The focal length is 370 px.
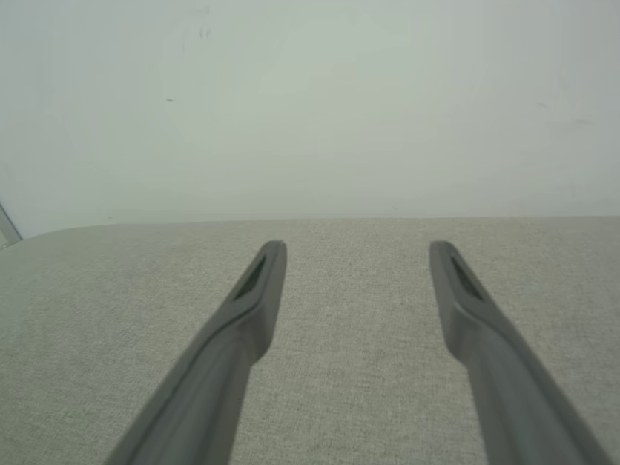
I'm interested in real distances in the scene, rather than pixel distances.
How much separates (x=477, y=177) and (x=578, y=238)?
0.741ft

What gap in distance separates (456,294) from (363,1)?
0.521 metres

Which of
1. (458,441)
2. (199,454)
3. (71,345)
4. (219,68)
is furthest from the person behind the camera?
(219,68)

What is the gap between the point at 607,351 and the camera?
0.214 meters

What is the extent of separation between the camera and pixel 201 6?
563mm

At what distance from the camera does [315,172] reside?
0.632m

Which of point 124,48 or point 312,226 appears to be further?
point 124,48

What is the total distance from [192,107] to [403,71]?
36.7cm

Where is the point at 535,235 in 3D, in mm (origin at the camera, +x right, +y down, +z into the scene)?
(238, 3, 356)

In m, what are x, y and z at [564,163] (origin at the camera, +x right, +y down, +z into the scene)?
(0.373, -0.102, 0.487)

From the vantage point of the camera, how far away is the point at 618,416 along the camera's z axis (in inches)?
7.03

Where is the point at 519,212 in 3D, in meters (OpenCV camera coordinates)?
(0.335, -0.032, 0.544)

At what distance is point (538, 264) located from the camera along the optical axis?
0.308 m

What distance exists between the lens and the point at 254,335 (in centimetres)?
8.3

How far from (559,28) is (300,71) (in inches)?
14.14

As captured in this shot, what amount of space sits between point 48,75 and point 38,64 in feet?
0.086

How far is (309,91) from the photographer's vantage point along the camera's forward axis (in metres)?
0.568

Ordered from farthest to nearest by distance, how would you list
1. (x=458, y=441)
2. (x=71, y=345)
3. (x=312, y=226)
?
1. (x=312, y=226)
2. (x=71, y=345)
3. (x=458, y=441)

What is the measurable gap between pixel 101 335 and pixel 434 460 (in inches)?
11.64

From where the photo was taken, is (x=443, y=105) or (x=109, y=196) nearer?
(x=443, y=105)

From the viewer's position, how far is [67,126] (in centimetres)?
77.0

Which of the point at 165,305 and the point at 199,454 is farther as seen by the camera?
the point at 165,305

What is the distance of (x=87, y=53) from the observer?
0.671 metres
